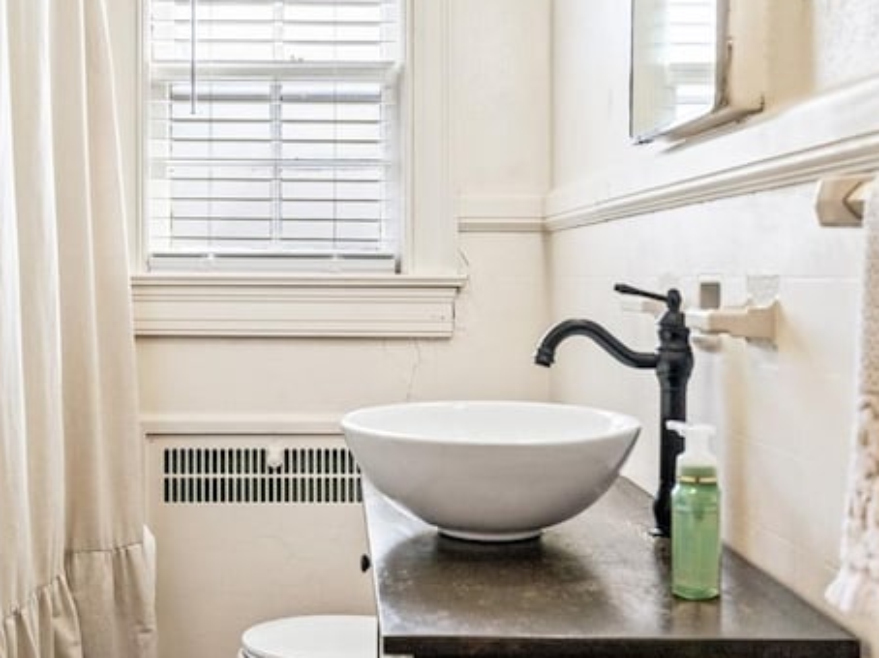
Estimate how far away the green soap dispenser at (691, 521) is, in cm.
110.5
